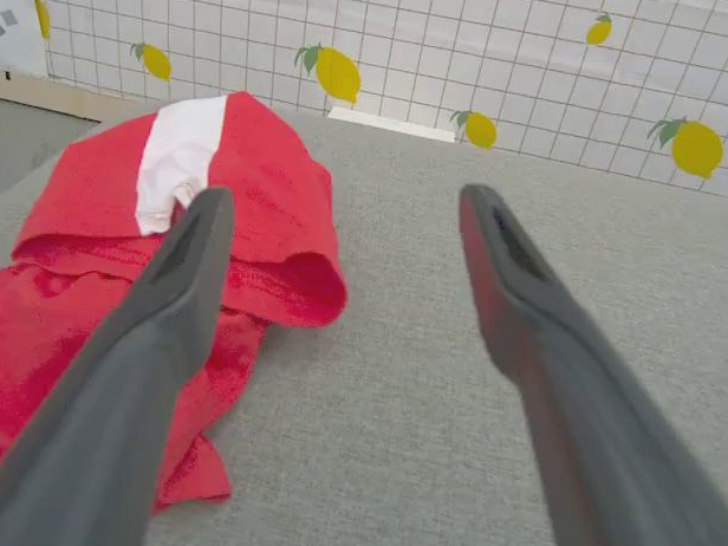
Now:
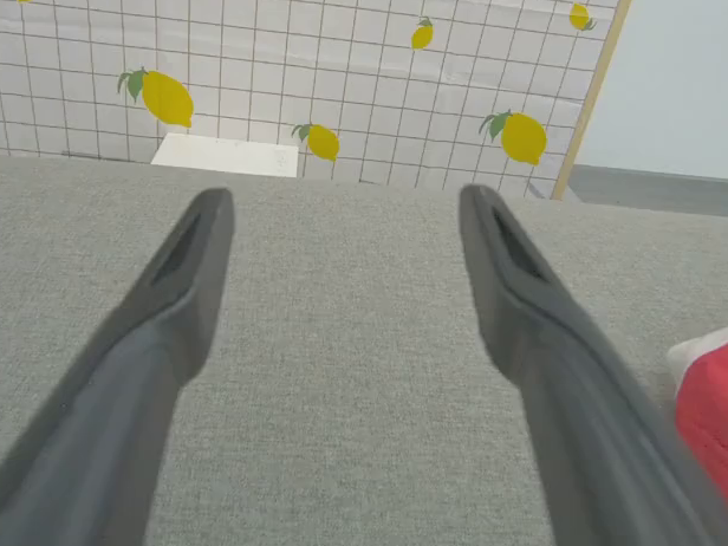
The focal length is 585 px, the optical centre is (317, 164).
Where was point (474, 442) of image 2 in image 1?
[647, 375]
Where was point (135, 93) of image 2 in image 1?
[309, 67]
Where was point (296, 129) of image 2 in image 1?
[455, 115]
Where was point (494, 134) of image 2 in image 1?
[664, 140]
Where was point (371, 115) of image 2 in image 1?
[534, 108]
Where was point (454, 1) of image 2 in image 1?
out of view
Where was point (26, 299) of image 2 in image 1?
hidden
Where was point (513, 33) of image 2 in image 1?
[699, 36]
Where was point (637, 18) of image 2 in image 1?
out of view
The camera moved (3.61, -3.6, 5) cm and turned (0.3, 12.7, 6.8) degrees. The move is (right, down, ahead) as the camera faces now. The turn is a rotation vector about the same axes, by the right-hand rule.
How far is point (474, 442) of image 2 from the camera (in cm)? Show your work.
In image 1: (647, 375)
Lens distortion: small
Corrected for the turn = (647, 375) rotated by (-0.3, -12.7, -6.8) degrees = (513, 329)
Parallax in y = 329 - 442 = -113 px
Pixels from centre = 329 - 164 = 165 px
Depth = (focal length × move down - pixels from centre × move ahead) / parallax = (585 × (-3.6) - 165 × 5) / (-113) = (-2106 - 825) / (-113) = -2931 / (-113) = 25.9 cm
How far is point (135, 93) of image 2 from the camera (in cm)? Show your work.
In image 1: (309, 67)
Lens distortion: small
Corrected for the turn = (309, 67) rotated by (-0.3, -12.7, -6.8) degrees = (165, 77)
Parallax in x = 165 - 135 = 30 px
Pixels from centre = 165 - 317 = -152 px
Depth = (focal length × move right - pixels from centre × move ahead) / parallax = (585 × 3.61 - (-152) × 5) / 30 = (2111.85 - (-760)) / 30 = 2871.85 / 30 = 95.7 cm
